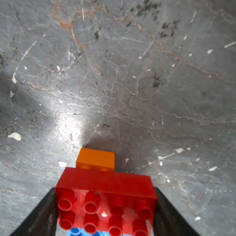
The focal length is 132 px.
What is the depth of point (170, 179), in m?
0.130
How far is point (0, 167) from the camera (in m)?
0.142
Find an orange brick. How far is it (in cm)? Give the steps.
Pixel: (95, 159)
Edges: (77, 157), (114, 161)
Apparent size = √((114 - 77)² + (161 - 157)²) = 37 px
Actual size ≈ 3.1 cm
Depth = focal length · actual size / apparent size = 132 · 3.1 / 37 = 11.1 cm
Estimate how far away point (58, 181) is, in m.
0.089
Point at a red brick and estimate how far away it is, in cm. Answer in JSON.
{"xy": [105, 200], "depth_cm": 8.3}
